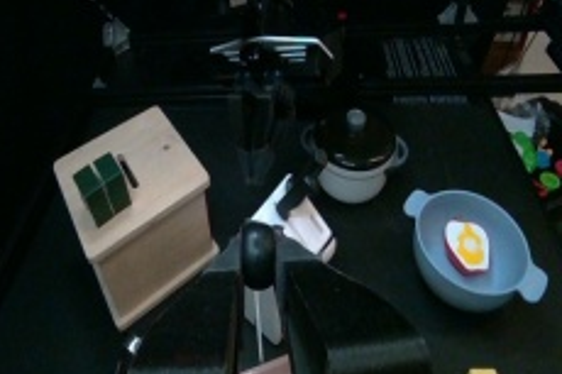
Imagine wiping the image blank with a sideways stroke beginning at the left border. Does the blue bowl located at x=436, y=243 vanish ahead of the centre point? no
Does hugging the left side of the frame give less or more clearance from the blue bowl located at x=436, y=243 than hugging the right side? more
